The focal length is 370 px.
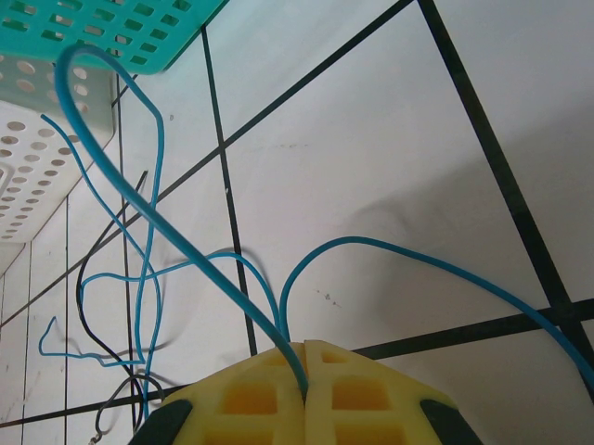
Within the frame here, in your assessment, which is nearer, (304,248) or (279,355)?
(279,355)

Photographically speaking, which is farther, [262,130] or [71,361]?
[71,361]

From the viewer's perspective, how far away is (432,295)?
9.8 cm

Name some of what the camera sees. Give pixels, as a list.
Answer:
- blue cable (186, 246)

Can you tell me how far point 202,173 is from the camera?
17.6 cm

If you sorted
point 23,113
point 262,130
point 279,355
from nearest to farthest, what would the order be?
point 279,355 → point 262,130 → point 23,113

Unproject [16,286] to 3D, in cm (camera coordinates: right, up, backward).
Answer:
(-29.2, -6.3, -37.8)

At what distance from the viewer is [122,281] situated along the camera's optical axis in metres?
0.219

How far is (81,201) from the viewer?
0.281 metres

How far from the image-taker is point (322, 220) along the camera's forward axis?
0.412 feet

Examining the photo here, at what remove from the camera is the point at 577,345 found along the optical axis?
0.077 metres

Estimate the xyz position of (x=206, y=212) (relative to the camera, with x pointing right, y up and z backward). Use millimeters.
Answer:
(-42, 6, -171)

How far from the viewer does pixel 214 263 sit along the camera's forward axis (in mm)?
161

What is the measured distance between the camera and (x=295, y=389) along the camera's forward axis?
67mm

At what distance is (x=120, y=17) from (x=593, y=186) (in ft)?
0.618

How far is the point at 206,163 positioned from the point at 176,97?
5.4cm

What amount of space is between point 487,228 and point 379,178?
35 millimetres

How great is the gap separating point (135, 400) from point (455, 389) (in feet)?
0.554
